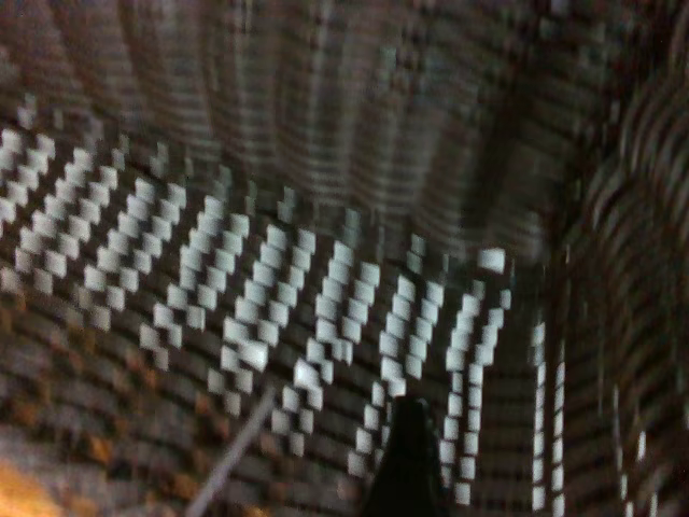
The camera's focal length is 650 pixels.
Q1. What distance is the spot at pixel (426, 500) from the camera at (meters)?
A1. 0.090 m

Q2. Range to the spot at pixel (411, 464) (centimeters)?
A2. 9.8 cm

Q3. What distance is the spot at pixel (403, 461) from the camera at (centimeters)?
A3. 9.9 cm

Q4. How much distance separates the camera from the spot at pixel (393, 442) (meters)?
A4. 0.105 m

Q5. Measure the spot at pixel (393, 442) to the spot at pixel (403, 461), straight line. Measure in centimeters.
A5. 0.7 cm

